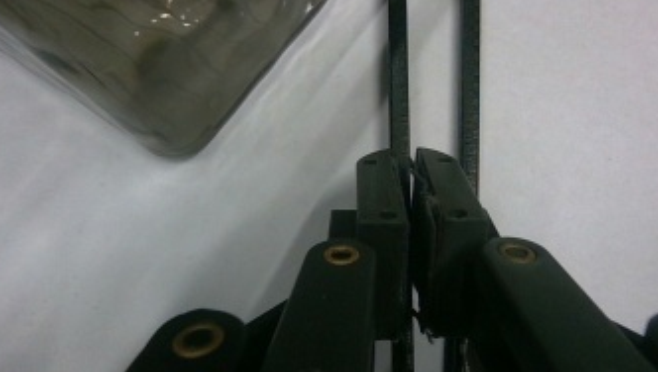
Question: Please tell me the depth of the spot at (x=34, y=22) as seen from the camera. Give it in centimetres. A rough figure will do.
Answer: The spot at (x=34, y=22) sits about 7 cm away.

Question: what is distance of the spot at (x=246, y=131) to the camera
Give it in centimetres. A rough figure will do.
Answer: The spot at (x=246, y=131) sits about 12 cm away.

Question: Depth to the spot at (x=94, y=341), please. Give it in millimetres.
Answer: The depth is 110 mm.

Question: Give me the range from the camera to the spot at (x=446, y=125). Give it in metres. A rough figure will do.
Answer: Roughly 0.12 m.

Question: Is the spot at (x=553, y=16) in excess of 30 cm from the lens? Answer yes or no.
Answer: No.

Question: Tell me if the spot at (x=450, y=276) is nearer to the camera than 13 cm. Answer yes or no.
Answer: Yes.

